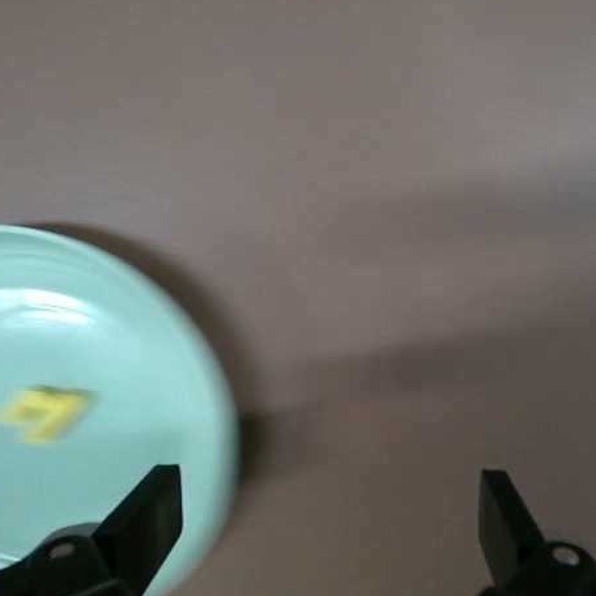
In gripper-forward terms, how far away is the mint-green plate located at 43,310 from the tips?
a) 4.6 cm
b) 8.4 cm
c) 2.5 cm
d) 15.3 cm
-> b
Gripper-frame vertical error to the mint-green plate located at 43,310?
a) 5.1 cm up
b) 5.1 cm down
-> a
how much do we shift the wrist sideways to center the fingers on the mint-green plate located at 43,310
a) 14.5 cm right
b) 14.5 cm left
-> b
